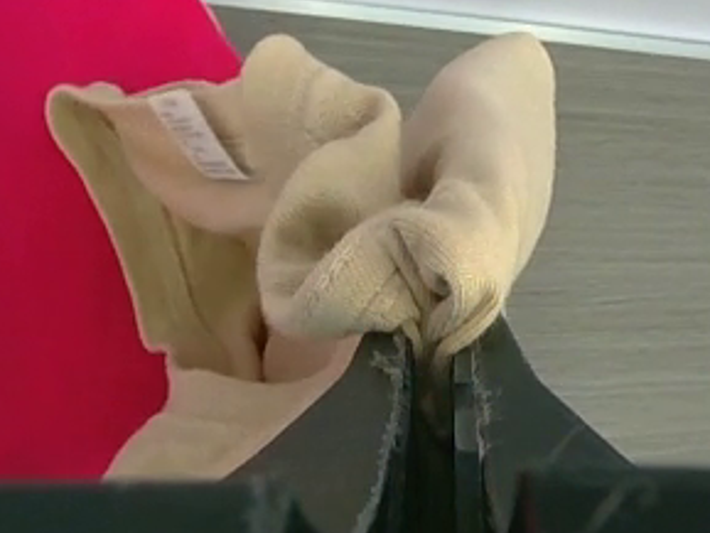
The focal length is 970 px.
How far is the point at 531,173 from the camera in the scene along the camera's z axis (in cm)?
14.8

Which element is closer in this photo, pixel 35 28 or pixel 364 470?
pixel 364 470

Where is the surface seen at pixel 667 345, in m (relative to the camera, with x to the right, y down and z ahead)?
(0.183, 0.046, 0.555)

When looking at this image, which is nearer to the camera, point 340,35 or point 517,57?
point 517,57

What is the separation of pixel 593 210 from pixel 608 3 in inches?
5.01

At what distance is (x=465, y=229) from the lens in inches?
4.93

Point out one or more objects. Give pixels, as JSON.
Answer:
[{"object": "tan t-shirt", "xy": [389, 205]}]

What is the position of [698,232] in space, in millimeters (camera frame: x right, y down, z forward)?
(211, -21, 574)

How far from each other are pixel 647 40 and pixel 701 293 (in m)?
0.165

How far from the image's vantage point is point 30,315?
1.088 ft

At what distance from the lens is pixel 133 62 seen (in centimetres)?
39.0

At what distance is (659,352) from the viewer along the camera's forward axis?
553 millimetres

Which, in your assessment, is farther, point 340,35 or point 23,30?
point 340,35

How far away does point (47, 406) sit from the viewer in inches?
12.76

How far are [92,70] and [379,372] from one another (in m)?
0.306

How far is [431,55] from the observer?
0.559 metres

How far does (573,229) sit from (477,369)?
46.7cm

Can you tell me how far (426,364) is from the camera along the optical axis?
110 millimetres
